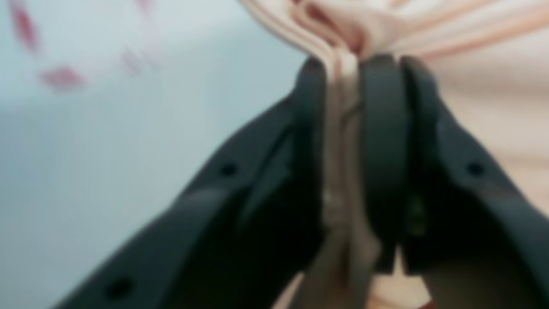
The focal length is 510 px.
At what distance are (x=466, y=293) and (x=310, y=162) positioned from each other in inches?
1.38

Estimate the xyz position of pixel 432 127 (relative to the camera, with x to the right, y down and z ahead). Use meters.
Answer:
(0.030, -0.005, 0.091)

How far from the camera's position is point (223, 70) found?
0.294 metres

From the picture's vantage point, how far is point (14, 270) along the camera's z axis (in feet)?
1.097

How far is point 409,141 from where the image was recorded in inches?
3.74

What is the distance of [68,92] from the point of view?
32.7 centimetres

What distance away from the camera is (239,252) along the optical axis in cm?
8.4

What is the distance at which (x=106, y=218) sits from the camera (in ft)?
1.034

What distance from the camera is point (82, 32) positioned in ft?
1.067

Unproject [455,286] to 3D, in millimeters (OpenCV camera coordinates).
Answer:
(31, 23, 84)

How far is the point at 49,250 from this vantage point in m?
0.327

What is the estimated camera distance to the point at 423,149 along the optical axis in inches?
3.57

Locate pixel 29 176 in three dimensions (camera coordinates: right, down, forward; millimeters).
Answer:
(-144, 12, 334)
